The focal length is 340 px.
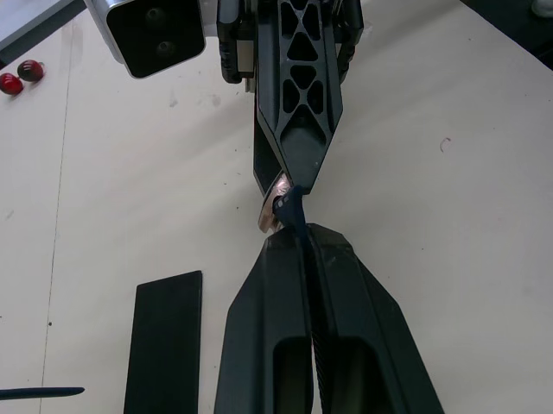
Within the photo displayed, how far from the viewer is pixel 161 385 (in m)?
0.218

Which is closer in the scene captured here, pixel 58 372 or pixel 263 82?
pixel 263 82

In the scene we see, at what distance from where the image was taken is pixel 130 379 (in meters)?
0.229

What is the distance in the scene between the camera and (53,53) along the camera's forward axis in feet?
1.831

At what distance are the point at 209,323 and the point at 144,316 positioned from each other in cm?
5.5

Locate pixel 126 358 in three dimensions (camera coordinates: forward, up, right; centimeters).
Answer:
(24.1, -10.9, -10.7)

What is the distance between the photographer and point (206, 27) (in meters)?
0.152

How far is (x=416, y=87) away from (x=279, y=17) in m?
0.162

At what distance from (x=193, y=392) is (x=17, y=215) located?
321mm

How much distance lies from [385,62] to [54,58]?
0.546m

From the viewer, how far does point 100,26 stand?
0.451 ft

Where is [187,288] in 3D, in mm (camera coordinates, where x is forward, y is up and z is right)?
(242, -58, -64)

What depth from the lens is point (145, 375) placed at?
0.226 metres

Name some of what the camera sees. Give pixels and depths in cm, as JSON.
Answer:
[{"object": "strap", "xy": [292, 216], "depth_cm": 9.1}]

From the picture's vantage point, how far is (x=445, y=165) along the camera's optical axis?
207 mm

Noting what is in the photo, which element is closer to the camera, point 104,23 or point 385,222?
point 104,23

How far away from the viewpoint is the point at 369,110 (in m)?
0.245

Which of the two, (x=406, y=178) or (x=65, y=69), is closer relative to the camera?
(x=406, y=178)
